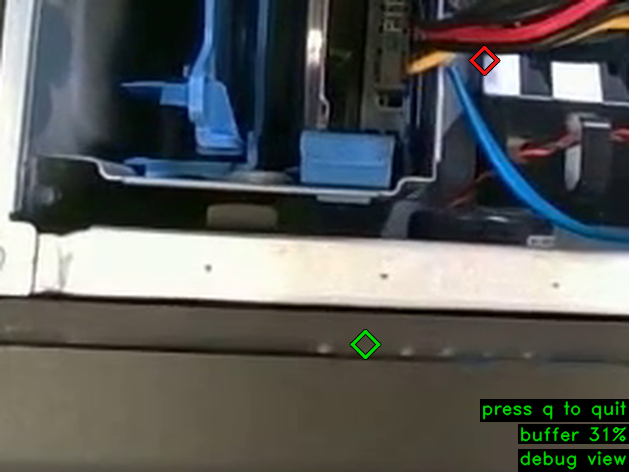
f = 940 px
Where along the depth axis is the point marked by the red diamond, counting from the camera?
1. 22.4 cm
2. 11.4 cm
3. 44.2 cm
1. 22.4 cm
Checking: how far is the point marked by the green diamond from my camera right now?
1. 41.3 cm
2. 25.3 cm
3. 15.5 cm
3. 15.5 cm
